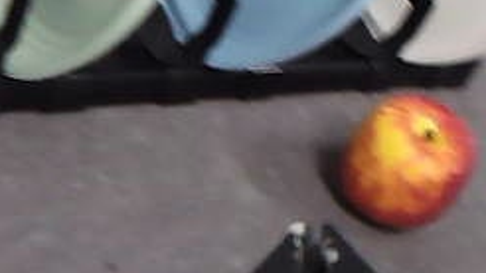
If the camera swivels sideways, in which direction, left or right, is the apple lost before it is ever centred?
left
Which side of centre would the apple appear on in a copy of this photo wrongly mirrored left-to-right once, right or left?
left
